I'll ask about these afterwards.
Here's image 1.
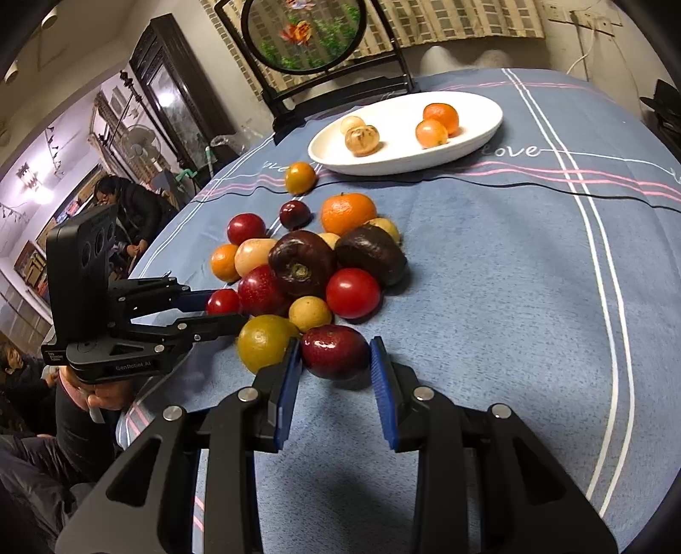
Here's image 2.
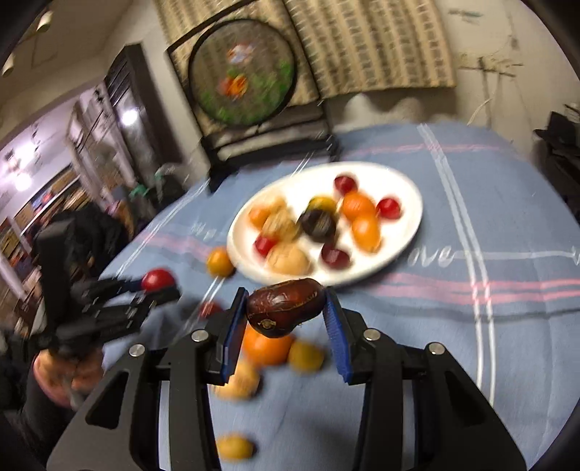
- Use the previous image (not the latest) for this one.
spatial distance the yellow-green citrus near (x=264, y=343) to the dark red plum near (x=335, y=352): 47 mm
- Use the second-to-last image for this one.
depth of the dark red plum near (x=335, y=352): 106 mm
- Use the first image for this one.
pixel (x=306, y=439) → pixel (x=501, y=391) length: 99 mm
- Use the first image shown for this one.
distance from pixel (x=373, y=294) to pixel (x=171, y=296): 170 mm
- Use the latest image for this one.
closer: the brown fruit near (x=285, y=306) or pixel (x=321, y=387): the brown fruit near (x=285, y=306)
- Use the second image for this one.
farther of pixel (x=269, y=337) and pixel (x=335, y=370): pixel (x=335, y=370)
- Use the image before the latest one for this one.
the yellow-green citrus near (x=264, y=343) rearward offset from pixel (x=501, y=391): 40 mm
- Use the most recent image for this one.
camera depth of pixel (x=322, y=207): 268 mm
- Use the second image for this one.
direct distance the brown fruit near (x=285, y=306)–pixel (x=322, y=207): 186 mm
